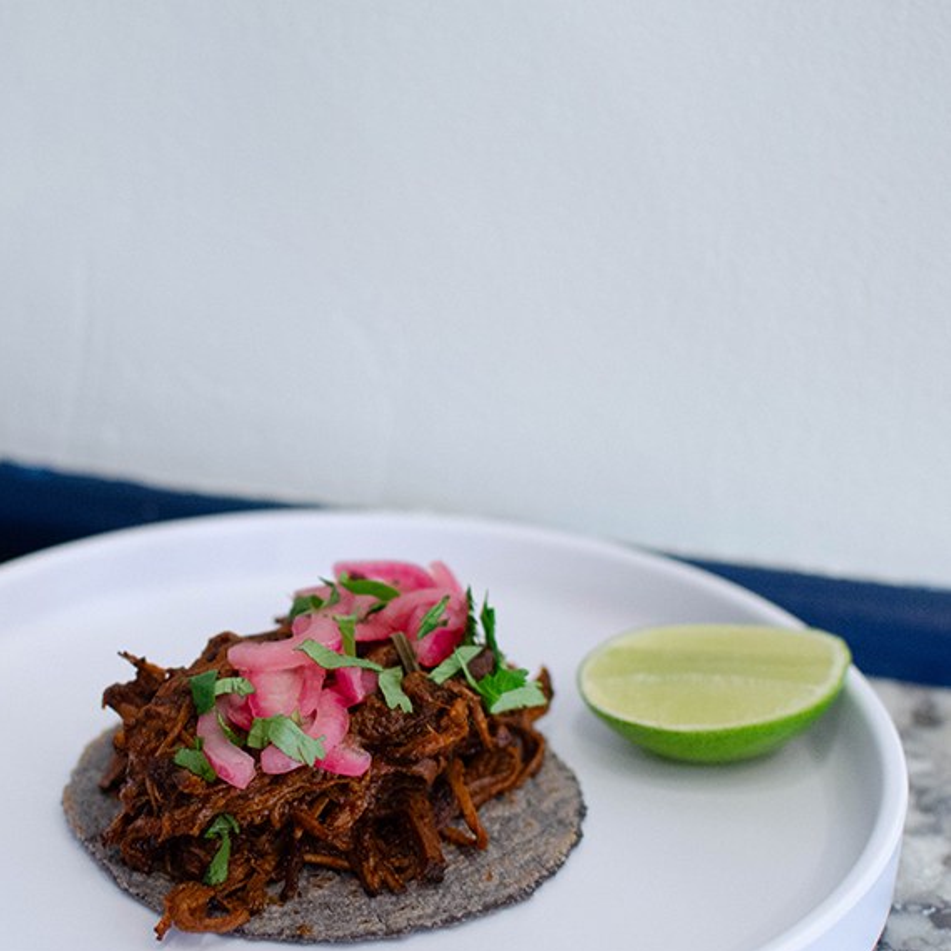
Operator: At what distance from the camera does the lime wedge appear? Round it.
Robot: 24 in
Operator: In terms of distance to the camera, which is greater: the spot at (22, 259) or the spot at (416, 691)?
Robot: the spot at (22, 259)
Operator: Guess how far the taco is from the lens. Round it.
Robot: 22 in
